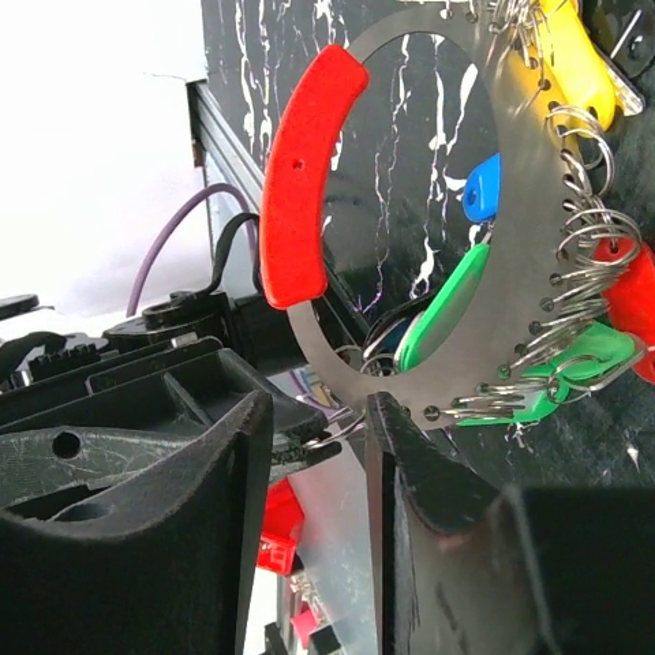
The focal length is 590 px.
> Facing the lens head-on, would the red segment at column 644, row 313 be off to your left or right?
left
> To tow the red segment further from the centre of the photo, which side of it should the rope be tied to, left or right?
right
